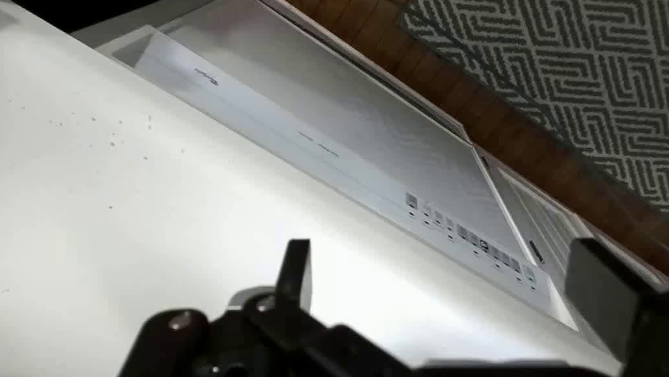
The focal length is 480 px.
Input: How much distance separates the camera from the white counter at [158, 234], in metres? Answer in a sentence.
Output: The distance from the camera to the white counter at [158, 234] is 0.410 metres.
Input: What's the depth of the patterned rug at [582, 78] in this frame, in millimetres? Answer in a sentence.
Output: The distance between the lens and the patterned rug at [582, 78] is 1195 millimetres.
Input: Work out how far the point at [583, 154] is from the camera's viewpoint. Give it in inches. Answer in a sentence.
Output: From the viewpoint of this photo, the point at [583, 154] is 51.1 inches away.
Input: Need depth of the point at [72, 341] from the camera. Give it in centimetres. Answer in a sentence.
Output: The point at [72, 341] is at a depth of 47.5 centimetres.
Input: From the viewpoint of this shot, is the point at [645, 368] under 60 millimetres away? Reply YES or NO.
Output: NO.
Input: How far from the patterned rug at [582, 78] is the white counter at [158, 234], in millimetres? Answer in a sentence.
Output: The estimated distance from the patterned rug at [582, 78] to the white counter at [158, 234] is 1148 millimetres.
